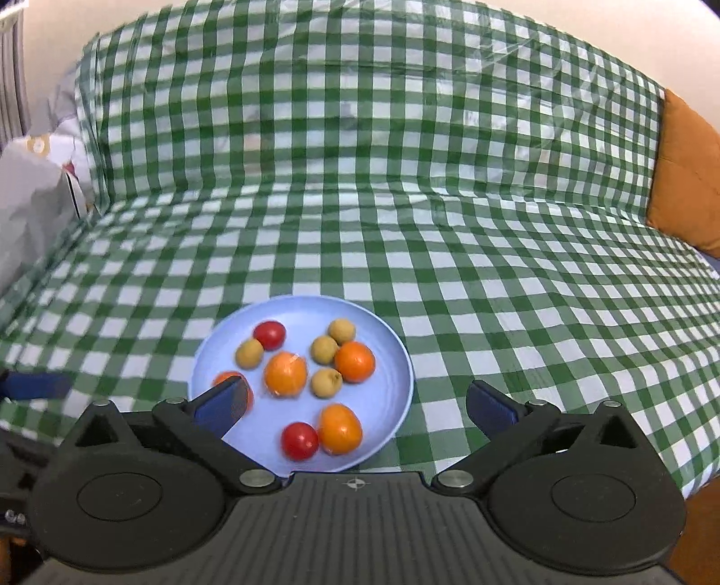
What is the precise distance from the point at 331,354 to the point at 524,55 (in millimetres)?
708

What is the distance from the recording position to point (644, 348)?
0.345 meters

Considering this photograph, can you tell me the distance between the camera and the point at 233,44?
0.467 meters

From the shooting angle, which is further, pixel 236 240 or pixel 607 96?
pixel 607 96

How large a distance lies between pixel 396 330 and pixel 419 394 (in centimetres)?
8.7

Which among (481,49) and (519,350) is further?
(481,49)

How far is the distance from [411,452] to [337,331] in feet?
0.447

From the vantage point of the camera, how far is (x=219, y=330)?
317mm

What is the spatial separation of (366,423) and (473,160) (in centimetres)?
57.2

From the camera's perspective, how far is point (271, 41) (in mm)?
471

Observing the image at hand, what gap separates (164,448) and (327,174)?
2.041ft

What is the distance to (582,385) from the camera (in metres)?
0.298

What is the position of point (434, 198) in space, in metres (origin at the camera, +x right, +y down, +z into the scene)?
(0.138, -0.185, 0.575)

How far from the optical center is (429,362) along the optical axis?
1.079 feet

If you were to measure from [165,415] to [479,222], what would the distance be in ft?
1.871

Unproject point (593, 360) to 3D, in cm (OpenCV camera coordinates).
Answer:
(28.0, 7.0, 32.3)

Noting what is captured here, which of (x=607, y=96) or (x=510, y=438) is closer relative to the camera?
(x=510, y=438)

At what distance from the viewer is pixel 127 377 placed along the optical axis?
0.284 metres

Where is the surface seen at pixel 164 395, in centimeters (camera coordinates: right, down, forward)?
(-18.3, 9.0, 27.4)

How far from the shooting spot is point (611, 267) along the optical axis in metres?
0.495

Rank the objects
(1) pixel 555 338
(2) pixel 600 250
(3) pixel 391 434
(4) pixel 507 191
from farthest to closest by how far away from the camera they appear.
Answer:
(4) pixel 507 191, (2) pixel 600 250, (1) pixel 555 338, (3) pixel 391 434

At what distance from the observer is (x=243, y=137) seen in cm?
56.4

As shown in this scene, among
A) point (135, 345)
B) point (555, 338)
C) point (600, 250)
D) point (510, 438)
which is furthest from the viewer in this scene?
point (600, 250)
